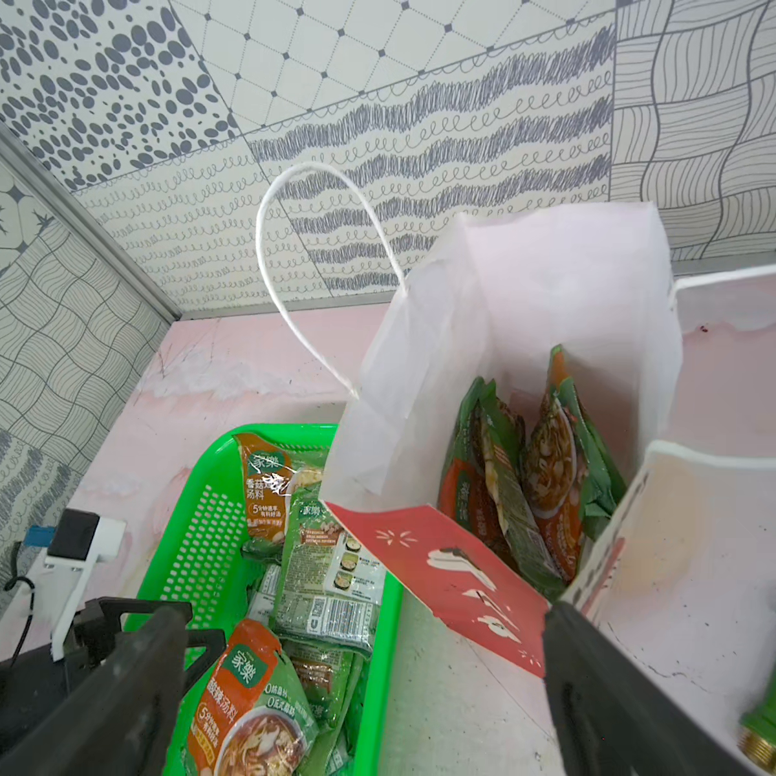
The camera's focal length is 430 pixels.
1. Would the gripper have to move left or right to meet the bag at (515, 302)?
right
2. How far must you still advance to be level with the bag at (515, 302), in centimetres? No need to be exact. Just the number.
26
